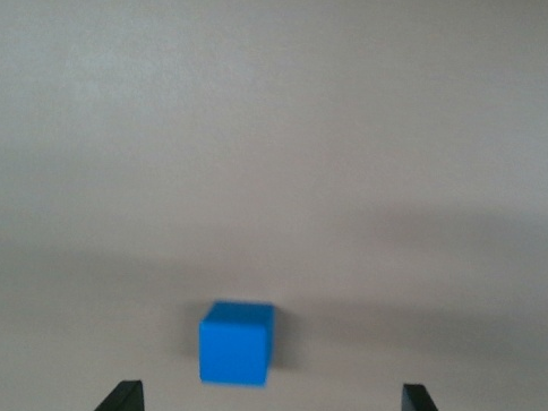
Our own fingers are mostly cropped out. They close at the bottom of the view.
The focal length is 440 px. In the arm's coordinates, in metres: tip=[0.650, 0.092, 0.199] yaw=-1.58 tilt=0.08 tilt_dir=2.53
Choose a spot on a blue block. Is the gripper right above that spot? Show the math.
Blue block: at (237, 330)
Spot straight below the gripper: (302, 263)
Gap right in the image ≈ -0.045 m
Gap up in the image ≈ -0.036 m
Image right, in the arm's axes = (cos(yaw), sin(yaw)) = (cos(-1.58), sin(-1.58)) = (-0.009, -1.000)
Image up, in the arm's axes = (-sin(yaw), cos(yaw)) = (1.000, -0.009)
Move = gap right × image right + gap up × image up = -0.045 × (-0.009, -1.000) + (-0.036) × (1.000, -0.009) = (-0.036, 0.045) m
New position = tip + move = (0.650, 0.092) + (-0.036, 0.045) = (0.614, 0.137) m
Length of the move = √((-0.036)² + 0.045²) = 0.058 m
Lined up (within 0.02 m)? 0.058 ≥ 0.02, so no
